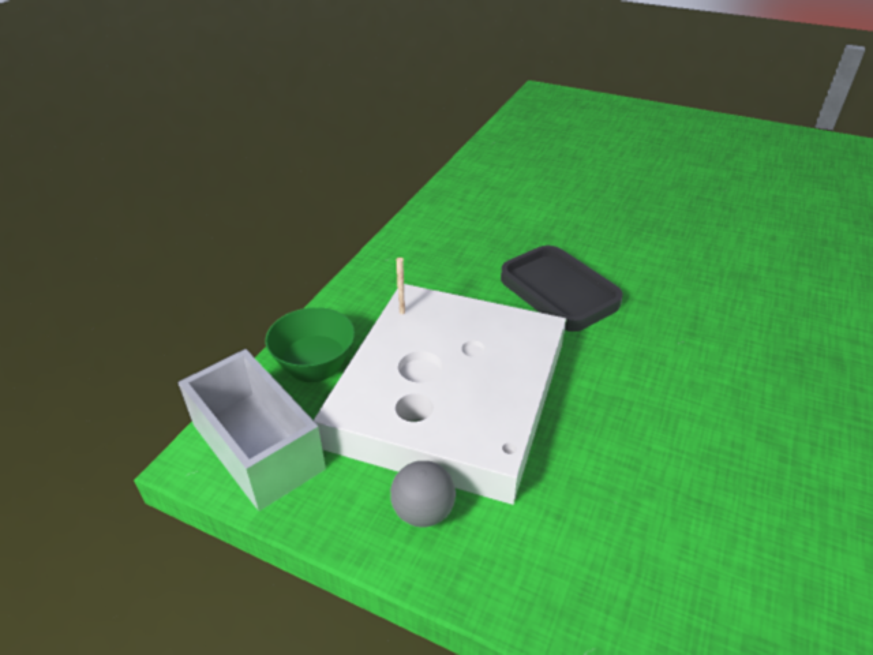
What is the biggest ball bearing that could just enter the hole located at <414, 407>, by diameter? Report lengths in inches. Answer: 1
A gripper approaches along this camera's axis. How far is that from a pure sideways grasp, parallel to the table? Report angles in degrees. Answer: 41
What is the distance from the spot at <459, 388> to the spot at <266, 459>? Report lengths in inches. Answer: 5
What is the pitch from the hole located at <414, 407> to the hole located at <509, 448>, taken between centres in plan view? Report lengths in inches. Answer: 3
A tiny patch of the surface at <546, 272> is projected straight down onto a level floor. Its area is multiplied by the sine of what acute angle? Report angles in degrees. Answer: 90
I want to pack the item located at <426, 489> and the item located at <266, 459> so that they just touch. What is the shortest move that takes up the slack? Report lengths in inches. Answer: 2
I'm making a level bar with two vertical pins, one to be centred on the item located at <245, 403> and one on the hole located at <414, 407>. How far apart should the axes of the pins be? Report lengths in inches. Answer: 4
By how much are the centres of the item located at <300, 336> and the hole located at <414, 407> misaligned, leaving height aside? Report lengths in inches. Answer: 4
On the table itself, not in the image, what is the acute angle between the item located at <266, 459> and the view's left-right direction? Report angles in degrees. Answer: 50
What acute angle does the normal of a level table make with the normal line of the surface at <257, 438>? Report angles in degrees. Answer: 0
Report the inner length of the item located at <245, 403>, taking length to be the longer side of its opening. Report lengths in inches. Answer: 3
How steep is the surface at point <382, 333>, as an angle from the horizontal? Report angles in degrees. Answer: 0
